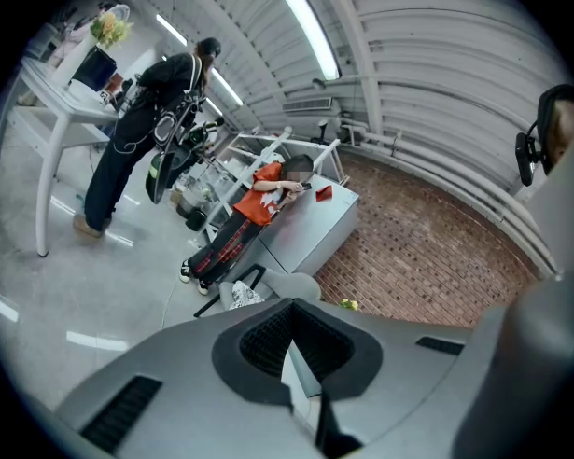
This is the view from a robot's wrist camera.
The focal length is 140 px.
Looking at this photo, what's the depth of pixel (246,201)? 1.07 m.
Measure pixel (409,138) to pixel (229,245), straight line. 2.57 m.
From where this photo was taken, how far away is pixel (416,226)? 1.25 m.
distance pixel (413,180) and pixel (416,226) 0.67 m.
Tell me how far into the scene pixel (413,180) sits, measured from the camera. 1.43 m.
